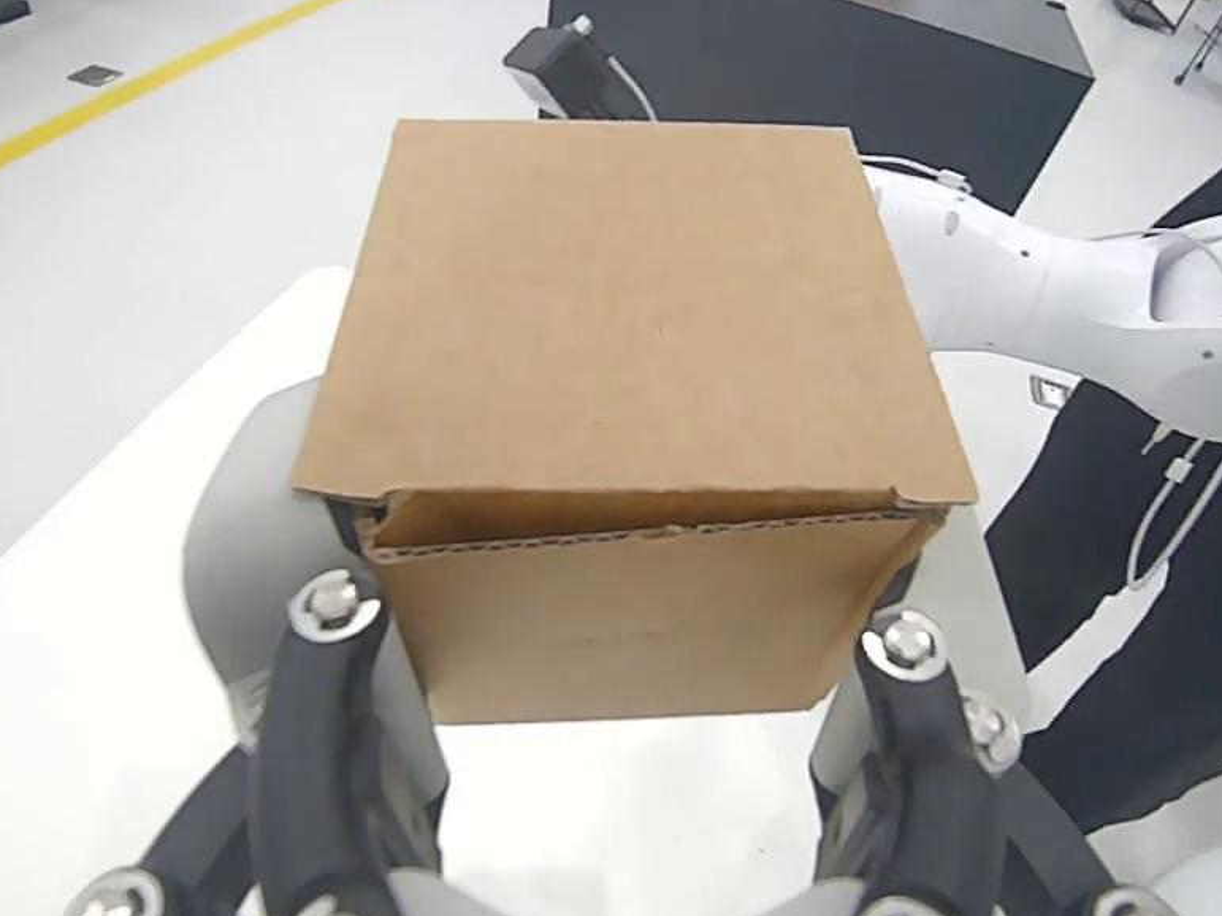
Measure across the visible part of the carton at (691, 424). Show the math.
Physical size ≈ 8.1 cm
Edges: (308, 422), (955, 427)
Size in pixels = √((955 − 308)² + (427 − 422)²) = 647 px
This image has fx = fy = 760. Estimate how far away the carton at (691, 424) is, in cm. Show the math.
Depth = focal length × physical size ÷ size in pixels = 760 × 8.1 ÷ 647 = 9.5 cm
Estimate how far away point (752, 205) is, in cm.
11.7
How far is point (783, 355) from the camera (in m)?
0.10
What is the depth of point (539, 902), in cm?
42.0
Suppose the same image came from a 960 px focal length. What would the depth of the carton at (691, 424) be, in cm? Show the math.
Depth = focal length × physical size ÷ size in pixels = 960 × 8.1 ÷ 647 = 12.0 cm
